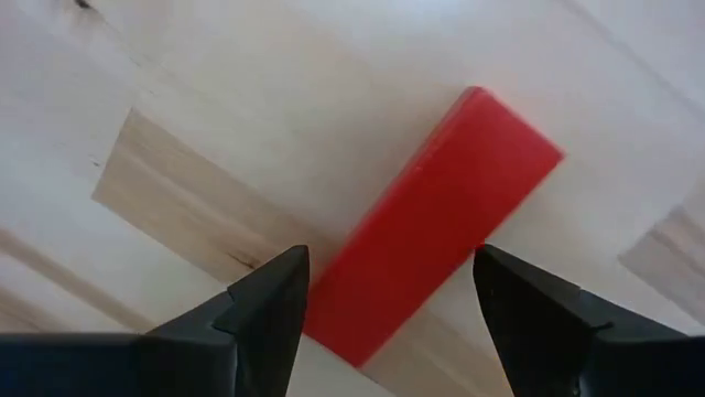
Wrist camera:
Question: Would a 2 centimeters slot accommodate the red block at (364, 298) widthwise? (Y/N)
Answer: N

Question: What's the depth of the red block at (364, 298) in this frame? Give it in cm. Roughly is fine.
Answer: 11 centimeters

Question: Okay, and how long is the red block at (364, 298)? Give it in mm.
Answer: 94 millimeters

